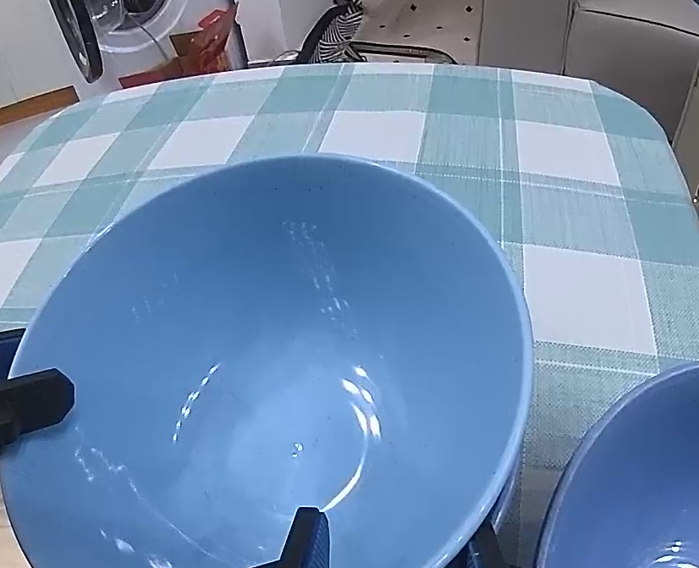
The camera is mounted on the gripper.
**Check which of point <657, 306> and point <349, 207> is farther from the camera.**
Point <657, 306> sits farther back.

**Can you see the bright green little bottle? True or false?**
false

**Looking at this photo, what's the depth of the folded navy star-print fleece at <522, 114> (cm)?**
No folded navy star-print fleece in view, so I can't say.

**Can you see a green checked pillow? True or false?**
false

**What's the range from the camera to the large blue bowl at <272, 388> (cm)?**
20.4 centimeters, roughly.

